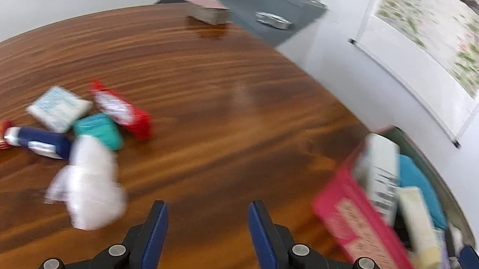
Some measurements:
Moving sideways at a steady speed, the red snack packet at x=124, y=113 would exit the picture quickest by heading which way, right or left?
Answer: Left
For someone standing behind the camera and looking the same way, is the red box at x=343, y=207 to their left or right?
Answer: Right
